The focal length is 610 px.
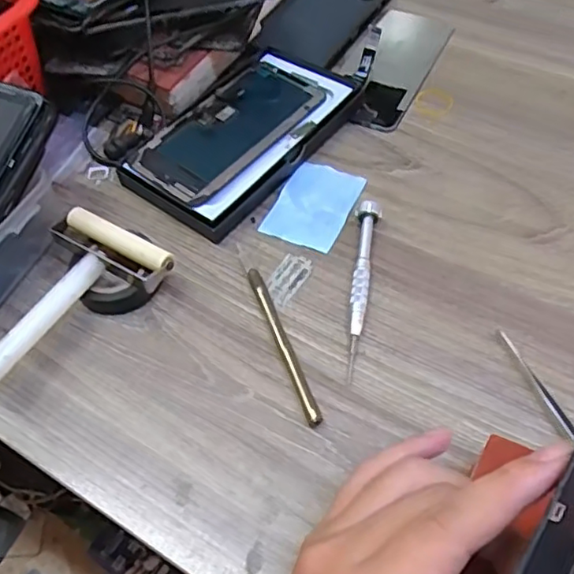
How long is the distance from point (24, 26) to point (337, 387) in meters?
0.35

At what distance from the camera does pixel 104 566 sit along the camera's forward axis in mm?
1002

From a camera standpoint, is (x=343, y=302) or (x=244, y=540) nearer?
(x=244, y=540)

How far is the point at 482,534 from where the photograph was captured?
0.21 metres

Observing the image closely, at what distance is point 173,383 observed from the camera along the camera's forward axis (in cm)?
36.6

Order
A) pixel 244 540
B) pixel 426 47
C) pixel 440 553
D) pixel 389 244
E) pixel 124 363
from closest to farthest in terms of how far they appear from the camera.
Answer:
pixel 440 553, pixel 244 540, pixel 124 363, pixel 389 244, pixel 426 47

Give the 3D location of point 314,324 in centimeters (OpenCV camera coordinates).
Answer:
(1.7, 2.3, 38.3)

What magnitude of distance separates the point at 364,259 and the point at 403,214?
5.4cm

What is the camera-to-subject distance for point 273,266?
407 mm

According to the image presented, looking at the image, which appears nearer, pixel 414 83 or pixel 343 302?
pixel 343 302

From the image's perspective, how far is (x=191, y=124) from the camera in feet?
1.54

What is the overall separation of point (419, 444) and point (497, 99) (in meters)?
0.32

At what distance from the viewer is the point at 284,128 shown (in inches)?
18.28

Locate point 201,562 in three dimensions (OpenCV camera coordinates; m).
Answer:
(-0.043, 0.138, 0.308)

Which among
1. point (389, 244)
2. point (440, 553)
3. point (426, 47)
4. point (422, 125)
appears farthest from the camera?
point (426, 47)

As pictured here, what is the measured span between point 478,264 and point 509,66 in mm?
211

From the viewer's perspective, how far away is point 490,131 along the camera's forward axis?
1.540ft

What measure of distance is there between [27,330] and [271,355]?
0.14 metres

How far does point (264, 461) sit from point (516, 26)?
1.450 feet

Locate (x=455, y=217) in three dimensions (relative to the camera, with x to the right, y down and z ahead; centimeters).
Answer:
(11.6, -4.8, 42.3)

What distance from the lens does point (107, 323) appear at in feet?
1.28

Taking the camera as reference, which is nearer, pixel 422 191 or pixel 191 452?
pixel 191 452

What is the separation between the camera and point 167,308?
396mm
